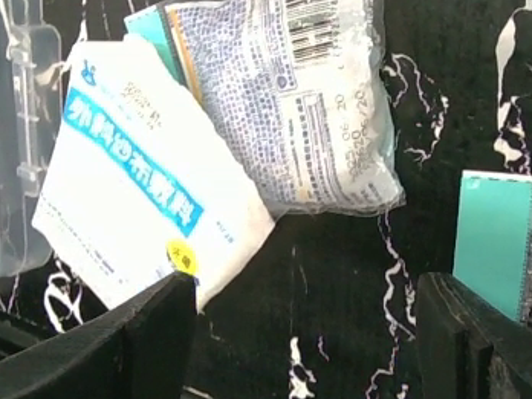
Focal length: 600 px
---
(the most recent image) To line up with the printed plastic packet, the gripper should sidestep left.
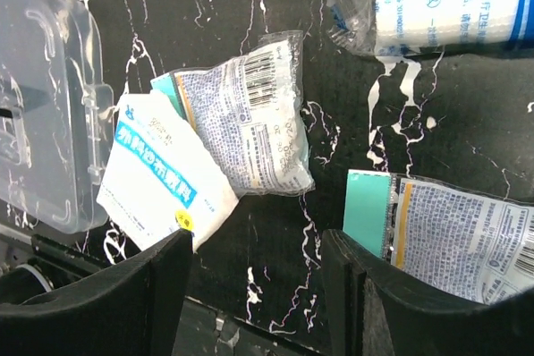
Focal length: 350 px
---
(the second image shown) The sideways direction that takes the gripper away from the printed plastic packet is right.
